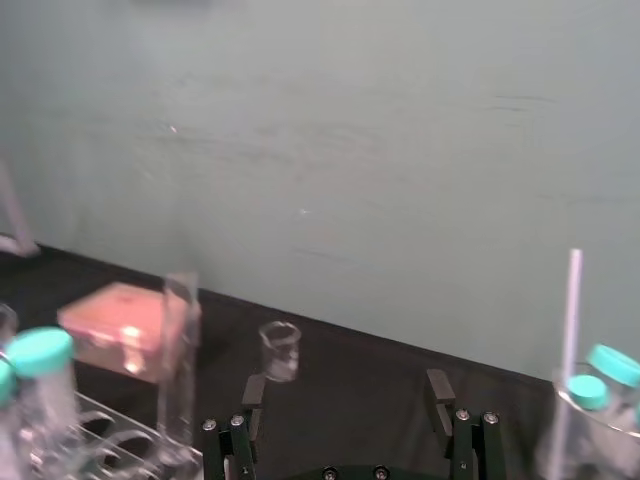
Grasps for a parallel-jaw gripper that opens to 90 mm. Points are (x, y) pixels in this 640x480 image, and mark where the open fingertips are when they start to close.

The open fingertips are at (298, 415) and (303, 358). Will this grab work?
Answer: No

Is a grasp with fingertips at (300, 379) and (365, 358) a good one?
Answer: No

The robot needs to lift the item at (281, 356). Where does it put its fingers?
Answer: [[251, 356], [308, 355]]

